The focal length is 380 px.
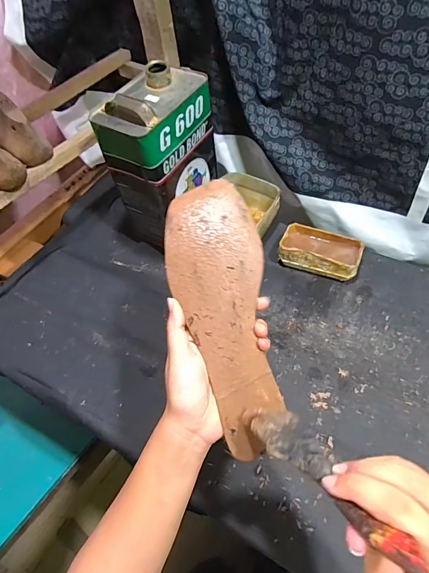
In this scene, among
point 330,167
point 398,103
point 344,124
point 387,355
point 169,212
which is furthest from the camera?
point 330,167

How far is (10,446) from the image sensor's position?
0.792 m

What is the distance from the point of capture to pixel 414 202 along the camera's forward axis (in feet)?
2.350

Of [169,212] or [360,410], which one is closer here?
[169,212]

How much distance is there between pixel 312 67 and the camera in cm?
65.6

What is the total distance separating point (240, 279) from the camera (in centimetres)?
33.2

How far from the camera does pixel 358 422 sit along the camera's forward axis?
471mm

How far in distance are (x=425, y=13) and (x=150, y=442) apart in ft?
2.098

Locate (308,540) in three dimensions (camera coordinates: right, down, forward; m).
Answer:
(0.100, 0.269, 0.398)

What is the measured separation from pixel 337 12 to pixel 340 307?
45.3 cm

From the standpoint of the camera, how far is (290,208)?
0.888m

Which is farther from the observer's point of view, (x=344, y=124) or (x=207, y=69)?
(x=207, y=69)

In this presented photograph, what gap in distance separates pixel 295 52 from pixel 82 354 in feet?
2.022

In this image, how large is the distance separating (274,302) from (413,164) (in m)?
0.357

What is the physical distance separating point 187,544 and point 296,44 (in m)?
1.314

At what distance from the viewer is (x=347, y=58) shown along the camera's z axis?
59.9cm

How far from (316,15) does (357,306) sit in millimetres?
464

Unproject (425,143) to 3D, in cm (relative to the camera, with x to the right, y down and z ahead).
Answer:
(35.7, -24.2, 62.5)

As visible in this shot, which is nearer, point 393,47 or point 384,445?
point 384,445

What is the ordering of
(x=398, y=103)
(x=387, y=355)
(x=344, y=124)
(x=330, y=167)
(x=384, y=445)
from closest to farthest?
(x=384, y=445), (x=387, y=355), (x=398, y=103), (x=344, y=124), (x=330, y=167)

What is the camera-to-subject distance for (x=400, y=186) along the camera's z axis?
71.1 centimetres

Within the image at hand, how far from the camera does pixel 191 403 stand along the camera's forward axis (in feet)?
1.008

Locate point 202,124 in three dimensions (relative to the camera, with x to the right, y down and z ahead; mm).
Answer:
(-18, -254, 587)
